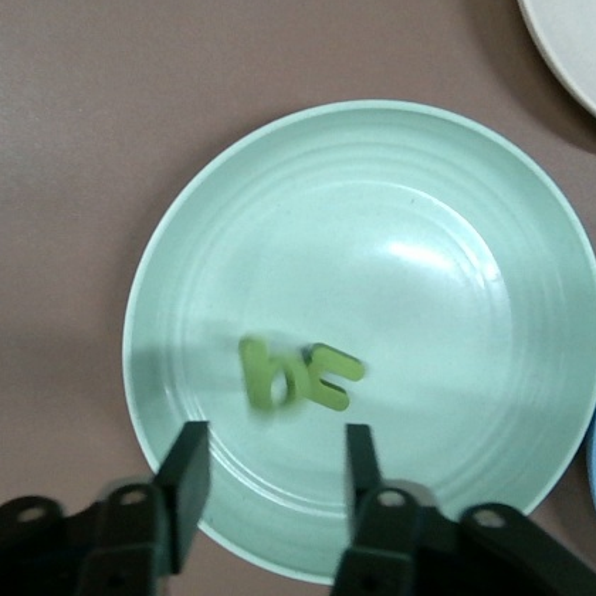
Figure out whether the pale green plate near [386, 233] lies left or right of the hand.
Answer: right
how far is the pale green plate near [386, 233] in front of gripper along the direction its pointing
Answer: around 7.9cm
